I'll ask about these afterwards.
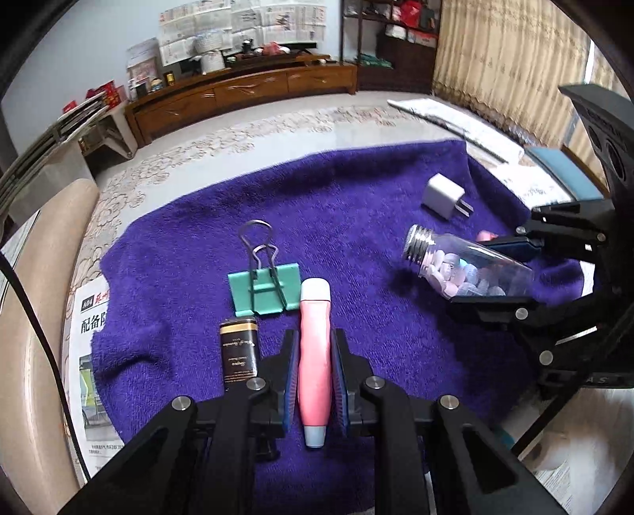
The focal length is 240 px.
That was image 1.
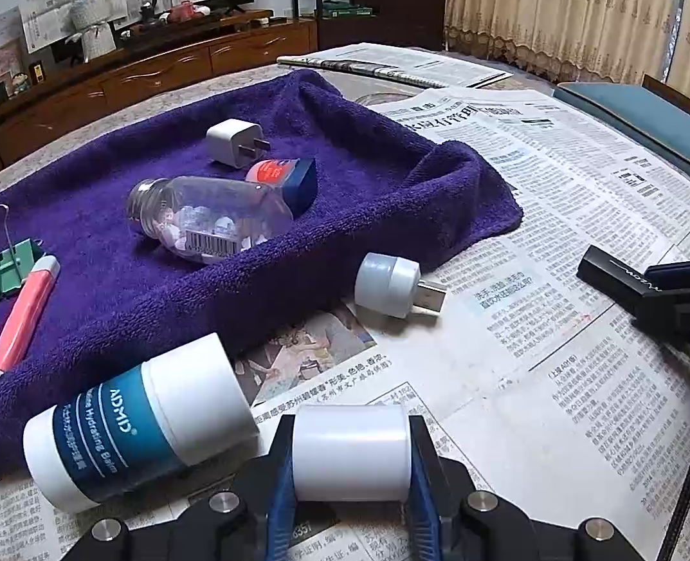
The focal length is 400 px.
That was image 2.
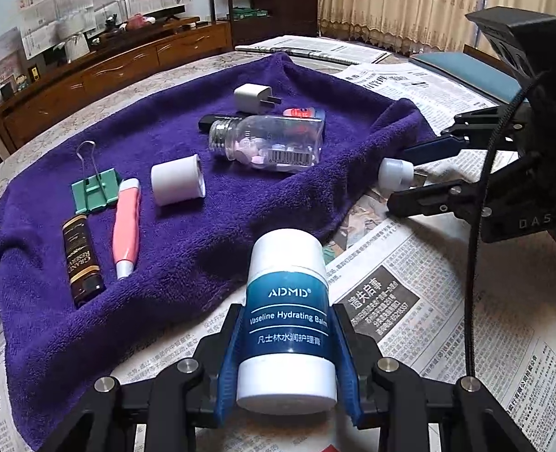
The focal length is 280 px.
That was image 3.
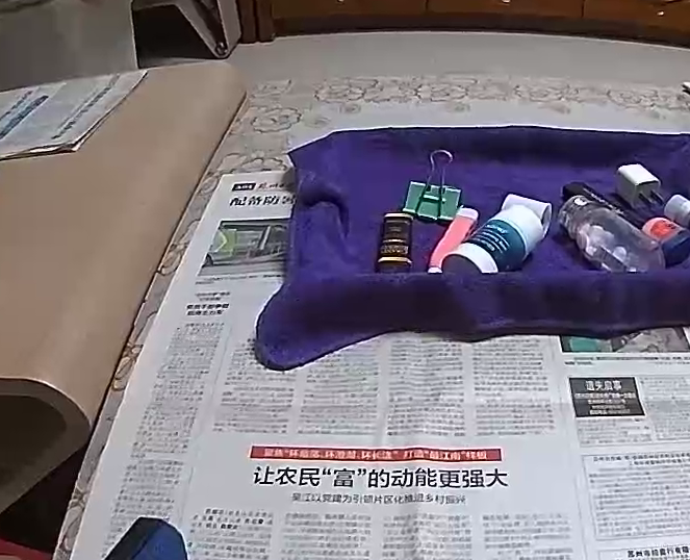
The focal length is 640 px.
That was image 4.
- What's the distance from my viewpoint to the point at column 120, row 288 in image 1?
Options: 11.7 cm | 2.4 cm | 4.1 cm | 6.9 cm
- 11.7 cm
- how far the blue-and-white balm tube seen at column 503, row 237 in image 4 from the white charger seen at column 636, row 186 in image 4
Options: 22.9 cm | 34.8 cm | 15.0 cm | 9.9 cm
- 15.0 cm
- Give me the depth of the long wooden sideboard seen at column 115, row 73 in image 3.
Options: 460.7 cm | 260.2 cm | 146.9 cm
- 146.9 cm
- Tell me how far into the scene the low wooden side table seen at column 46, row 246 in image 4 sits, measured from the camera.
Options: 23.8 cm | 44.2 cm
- 44.2 cm
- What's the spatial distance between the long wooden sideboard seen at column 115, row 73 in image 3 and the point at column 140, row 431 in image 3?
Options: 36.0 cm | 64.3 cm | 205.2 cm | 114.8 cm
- 205.2 cm
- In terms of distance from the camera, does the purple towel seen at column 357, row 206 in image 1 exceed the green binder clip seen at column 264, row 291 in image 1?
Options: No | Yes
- Yes
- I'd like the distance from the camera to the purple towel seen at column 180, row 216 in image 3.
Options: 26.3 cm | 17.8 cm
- 17.8 cm
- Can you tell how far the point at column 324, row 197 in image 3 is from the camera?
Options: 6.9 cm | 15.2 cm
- 15.2 cm
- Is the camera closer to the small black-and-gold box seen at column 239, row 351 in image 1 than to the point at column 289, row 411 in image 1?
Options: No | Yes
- No
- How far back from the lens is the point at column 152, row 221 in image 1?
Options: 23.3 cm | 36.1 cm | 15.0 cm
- 15.0 cm
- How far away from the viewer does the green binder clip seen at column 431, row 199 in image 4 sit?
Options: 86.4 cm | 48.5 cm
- 48.5 cm
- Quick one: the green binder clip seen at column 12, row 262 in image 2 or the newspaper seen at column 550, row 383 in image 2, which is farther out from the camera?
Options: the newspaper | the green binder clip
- the green binder clip
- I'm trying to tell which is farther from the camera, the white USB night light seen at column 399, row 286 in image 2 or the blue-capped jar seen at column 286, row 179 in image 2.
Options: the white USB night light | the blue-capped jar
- the blue-capped jar
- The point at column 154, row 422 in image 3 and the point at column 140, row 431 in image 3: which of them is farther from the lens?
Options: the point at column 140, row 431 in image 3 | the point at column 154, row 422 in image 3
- the point at column 140, row 431 in image 3
